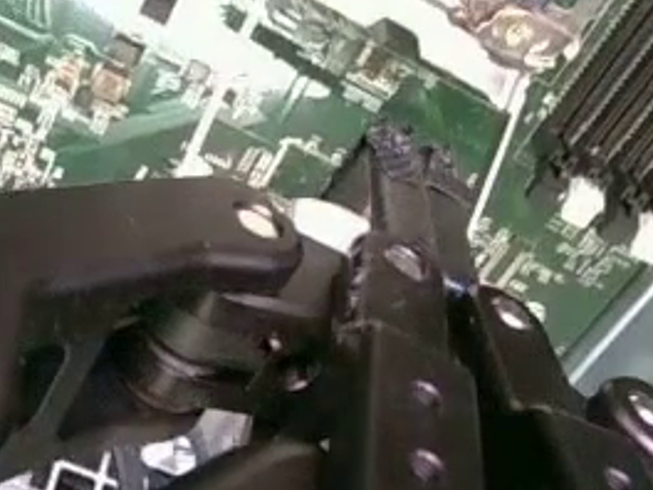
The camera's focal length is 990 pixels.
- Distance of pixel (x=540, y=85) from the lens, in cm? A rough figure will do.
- 23 centimetres
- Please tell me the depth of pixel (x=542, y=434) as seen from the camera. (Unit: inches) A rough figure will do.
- 4 inches
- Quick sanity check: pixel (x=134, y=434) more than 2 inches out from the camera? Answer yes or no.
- Yes
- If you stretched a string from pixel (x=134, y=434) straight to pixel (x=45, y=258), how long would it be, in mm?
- 25 millimetres
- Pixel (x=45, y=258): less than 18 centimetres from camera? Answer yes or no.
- Yes
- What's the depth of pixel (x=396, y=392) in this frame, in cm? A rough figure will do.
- 9 centimetres
